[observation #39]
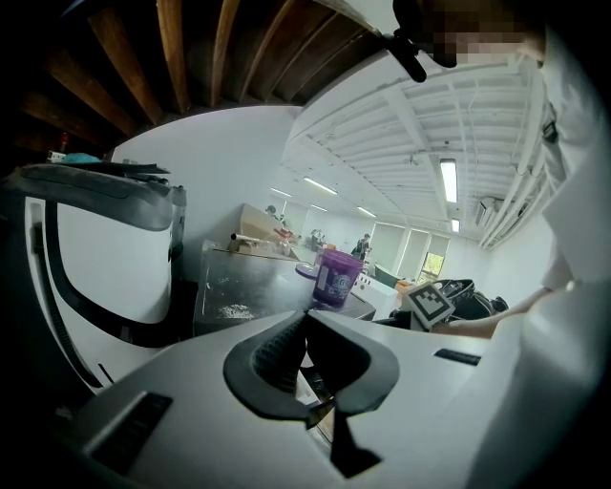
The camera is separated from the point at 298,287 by 0.53 metres.
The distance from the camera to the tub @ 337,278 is 0.47 metres.
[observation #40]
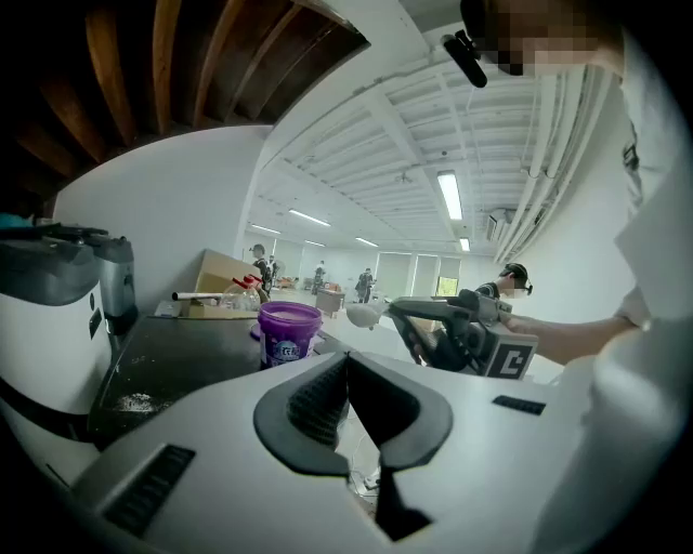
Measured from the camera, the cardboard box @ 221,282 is 1.15 metres away.
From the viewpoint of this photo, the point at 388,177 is 2.22 metres away.
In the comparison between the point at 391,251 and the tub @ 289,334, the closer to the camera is the tub @ 289,334.
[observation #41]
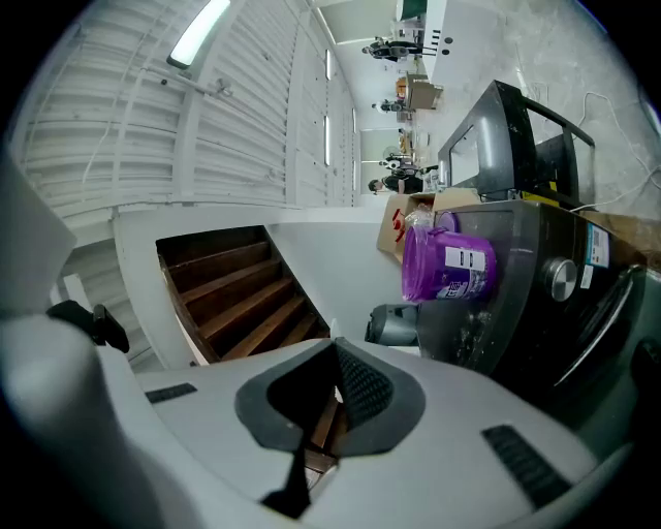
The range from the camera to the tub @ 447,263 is 0.24 metres.
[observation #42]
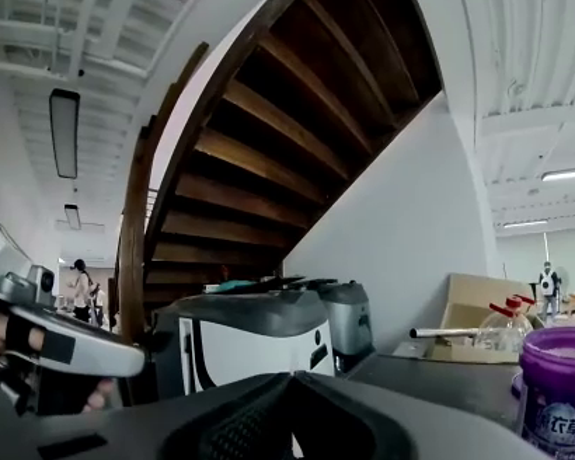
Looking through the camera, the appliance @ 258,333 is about 0.52 metres away.
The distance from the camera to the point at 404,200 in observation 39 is 3.55 metres.
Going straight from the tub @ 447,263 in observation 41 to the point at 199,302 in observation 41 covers 1.39 metres.
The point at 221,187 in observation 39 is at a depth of 1.31 metres.
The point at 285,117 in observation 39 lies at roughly 1.43 metres from the camera.
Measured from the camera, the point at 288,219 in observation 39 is 6.11 metres away.
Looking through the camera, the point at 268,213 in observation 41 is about 1.74 metres away.
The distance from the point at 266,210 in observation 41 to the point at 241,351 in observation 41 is 1.49 metres.
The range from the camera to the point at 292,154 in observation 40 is 1.92 metres.
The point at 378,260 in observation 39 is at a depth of 5.37 metres.
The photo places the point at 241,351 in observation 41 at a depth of 1.00 metres.
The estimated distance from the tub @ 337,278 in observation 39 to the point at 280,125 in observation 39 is 1.82 metres.
